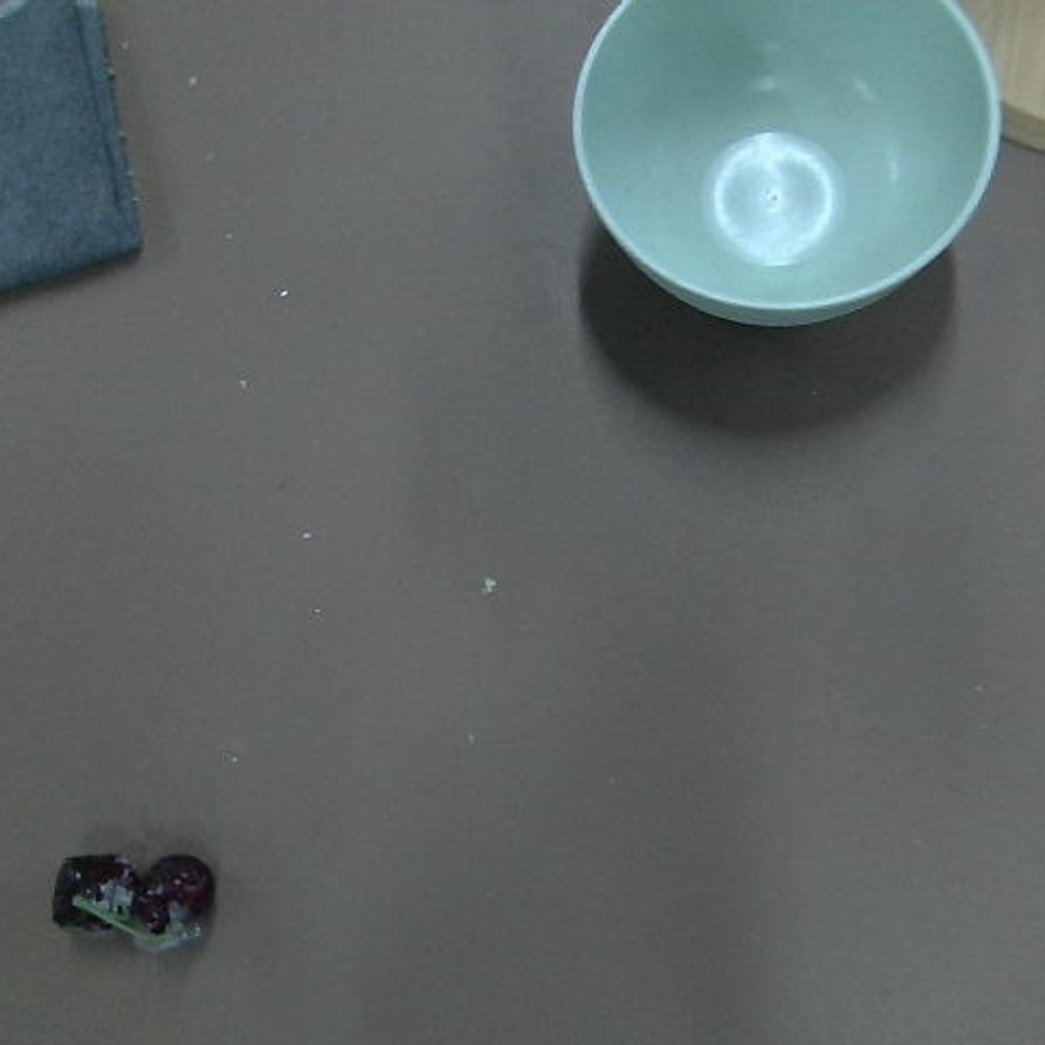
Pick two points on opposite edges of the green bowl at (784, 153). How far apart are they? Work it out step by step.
True size: about 13.0 cm
Edge pixels: (578, 162), (993, 162)
Size in the image = 993 - 578 = 415 px
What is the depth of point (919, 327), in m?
0.36
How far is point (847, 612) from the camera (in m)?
0.34
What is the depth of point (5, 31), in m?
0.40
